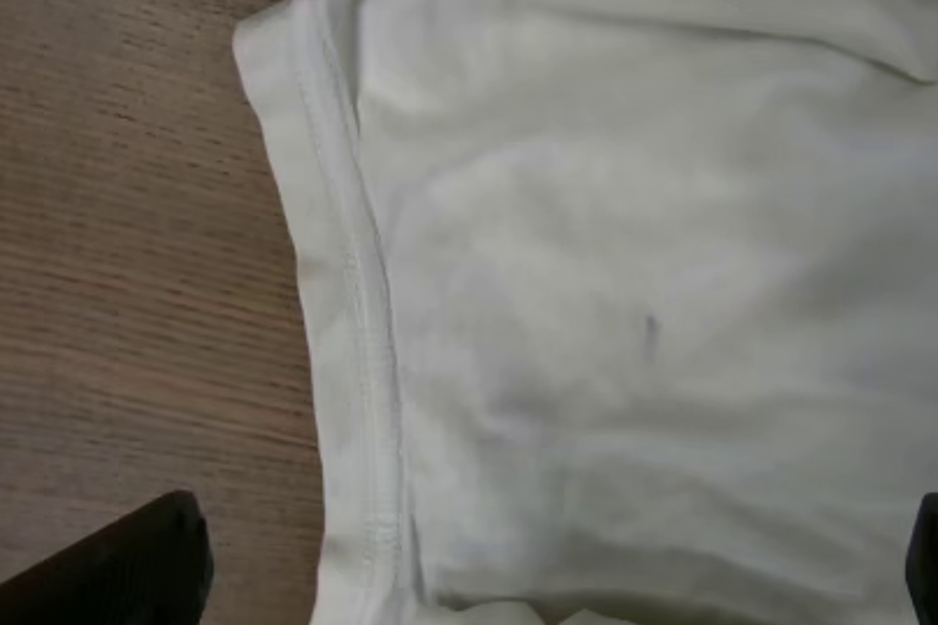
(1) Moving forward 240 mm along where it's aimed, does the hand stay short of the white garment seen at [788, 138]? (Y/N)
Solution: N.
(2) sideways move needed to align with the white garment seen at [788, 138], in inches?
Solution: Right by 2.2 in.
